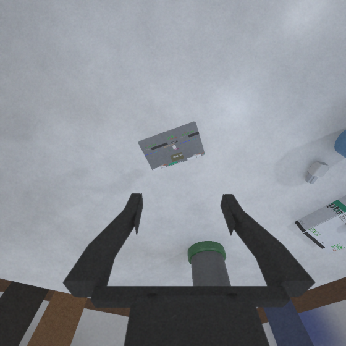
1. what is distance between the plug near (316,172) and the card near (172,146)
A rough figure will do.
~22 cm
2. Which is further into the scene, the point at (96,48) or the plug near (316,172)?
the plug near (316,172)
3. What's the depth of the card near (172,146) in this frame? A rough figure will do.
~23 cm
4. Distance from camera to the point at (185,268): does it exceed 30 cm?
yes
